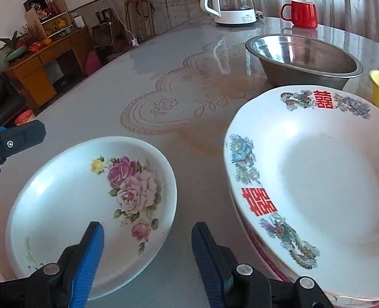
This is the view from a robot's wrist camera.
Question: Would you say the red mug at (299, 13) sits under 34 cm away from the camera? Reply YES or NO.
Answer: NO

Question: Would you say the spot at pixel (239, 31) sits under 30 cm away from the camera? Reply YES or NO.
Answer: NO

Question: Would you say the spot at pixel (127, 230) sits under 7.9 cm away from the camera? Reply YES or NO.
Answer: NO

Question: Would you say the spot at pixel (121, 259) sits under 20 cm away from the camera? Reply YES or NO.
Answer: YES

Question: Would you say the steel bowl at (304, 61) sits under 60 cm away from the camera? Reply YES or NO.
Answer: YES

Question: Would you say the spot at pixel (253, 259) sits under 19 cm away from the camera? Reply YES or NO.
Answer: YES

